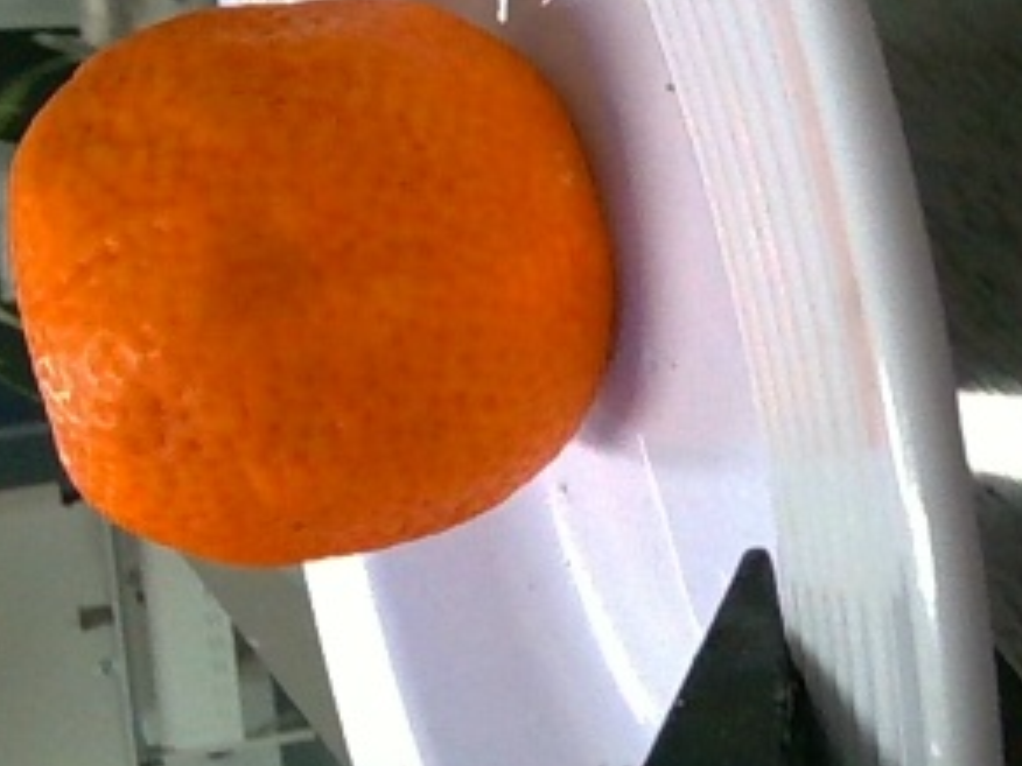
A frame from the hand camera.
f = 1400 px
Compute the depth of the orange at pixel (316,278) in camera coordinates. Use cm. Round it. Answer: 13cm
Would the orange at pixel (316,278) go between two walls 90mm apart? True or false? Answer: True
